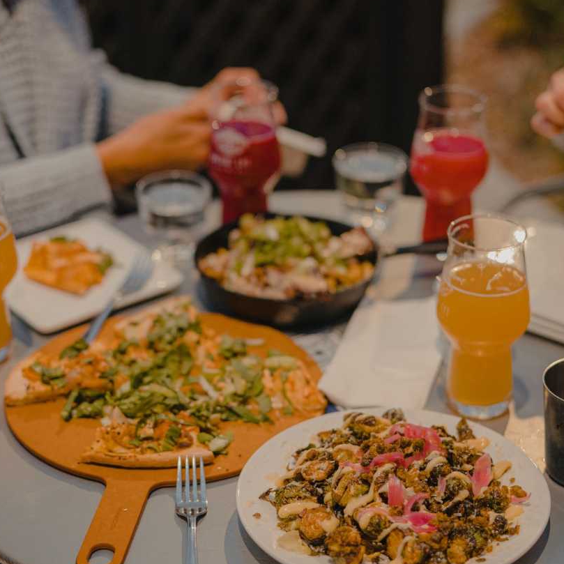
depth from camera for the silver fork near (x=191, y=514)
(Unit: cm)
96.7
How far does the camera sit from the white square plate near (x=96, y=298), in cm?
124.8
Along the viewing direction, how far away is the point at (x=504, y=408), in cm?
108.7
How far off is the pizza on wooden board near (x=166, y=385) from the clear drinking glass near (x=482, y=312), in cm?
26.1
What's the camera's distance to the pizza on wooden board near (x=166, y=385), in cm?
110.1
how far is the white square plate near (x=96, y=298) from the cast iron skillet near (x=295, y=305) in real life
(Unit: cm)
19.3
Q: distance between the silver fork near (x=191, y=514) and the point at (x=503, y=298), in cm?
28.9
